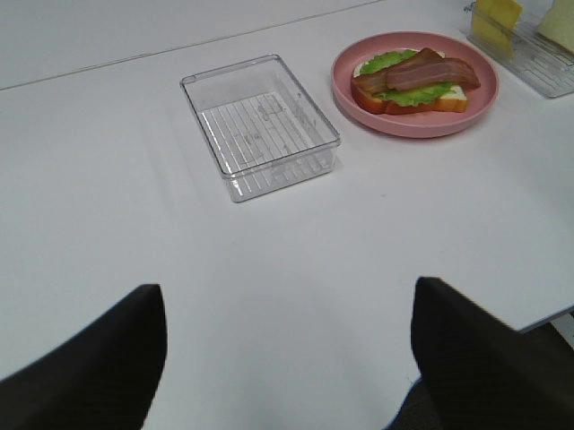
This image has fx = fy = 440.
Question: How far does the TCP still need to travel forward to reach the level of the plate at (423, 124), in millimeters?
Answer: 406

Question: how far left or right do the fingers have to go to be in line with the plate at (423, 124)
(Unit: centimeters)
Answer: right 16.6

